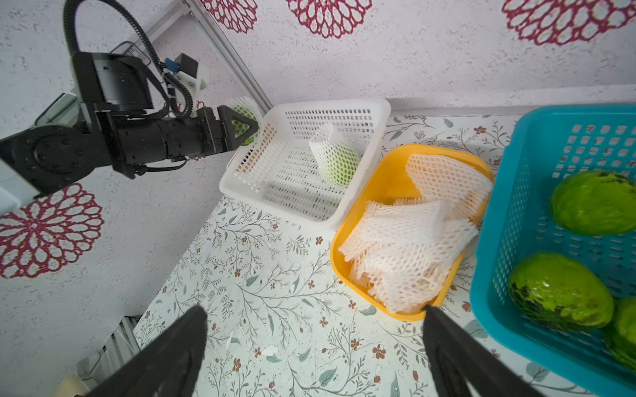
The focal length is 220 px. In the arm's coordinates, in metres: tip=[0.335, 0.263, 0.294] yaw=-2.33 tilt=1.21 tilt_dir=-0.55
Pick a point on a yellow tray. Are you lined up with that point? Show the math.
Yellow tray: pixel (389, 185)
Going straight down, the gripper lands at: (417, 369)
Error right in the image ≈ 0.024 m, after correcting for the viewing angle (in raw pixels, the point is left of the landing spot)
Error up in the image ≈ 0.258 m
Image right, in the arm's axes = (cos(yaw), sin(yaw)) = (cos(-2.33), sin(-2.33)) = (-0.688, -0.725)
Image up, in the arm's axes = (-sin(yaw), cos(yaw)) = (0.725, -0.688)
Move = error right × image right + error up × image up = 0.024 × (-0.688, -0.725) + 0.258 × (0.725, -0.688) = (0.171, -0.195) m
New position = tip + move = (0.335, 0.263) + (0.171, -0.195) = (0.506, 0.068) m
Distance to move = √(0.171² + (-0.195)²) = 0.259 m
Lined up (within 0.02 m)? 0.259 ≥ 0.02, so no
